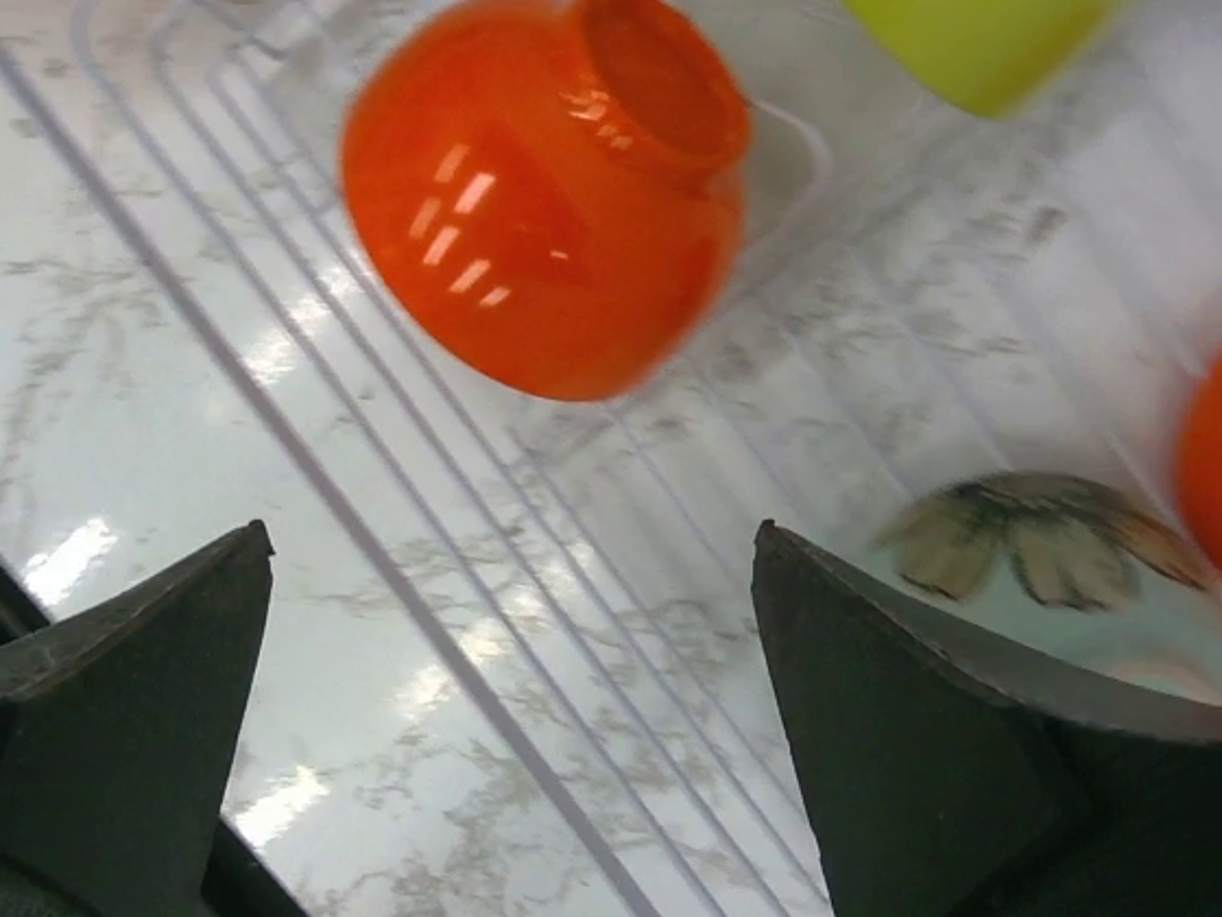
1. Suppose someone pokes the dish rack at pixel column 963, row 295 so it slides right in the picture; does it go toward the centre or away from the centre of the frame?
away from the centre
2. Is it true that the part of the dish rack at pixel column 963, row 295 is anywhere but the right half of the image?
no
